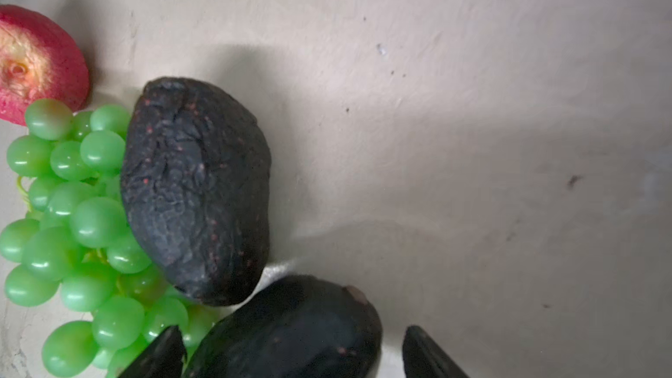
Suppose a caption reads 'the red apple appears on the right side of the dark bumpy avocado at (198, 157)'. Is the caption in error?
Yes
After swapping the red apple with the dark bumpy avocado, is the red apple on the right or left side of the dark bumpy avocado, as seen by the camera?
Right
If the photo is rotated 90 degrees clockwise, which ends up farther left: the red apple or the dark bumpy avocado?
The dark bumpy avocado
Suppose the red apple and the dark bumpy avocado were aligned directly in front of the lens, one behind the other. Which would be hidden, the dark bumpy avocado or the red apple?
The red apple
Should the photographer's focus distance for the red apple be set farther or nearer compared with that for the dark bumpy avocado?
Farther
